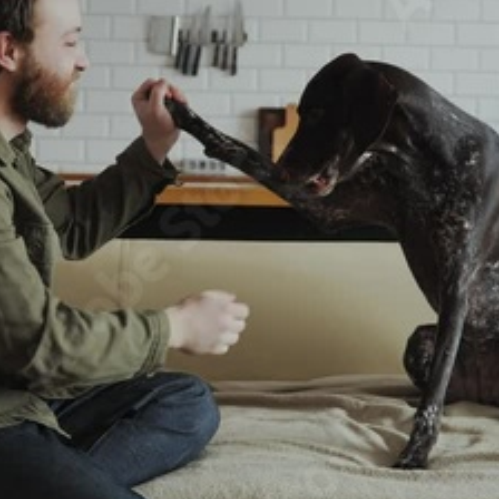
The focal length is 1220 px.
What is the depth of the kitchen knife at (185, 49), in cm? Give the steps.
Edge pixels: (186, 17), (181, 73)
Physical size across the view ≈ 28.2 cm
Apparent size = √((186 − 181)² + (73 − 17)²) = 56 px
Distance = focal length × physical size / apparent size = 1220 × 28.2 / 56 = 614.4 cm
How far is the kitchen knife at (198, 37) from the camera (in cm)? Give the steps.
Edge pixels: (203, 9), (197, 75)
Physical size across the view ≈ 33.2 cm
Apparent size = √((203 − 197)² + (75 − 9)²) = 66 px
Distance = focal length × physical size / apparent size = 1220 × 33.2 / 66 = 613.7 cm
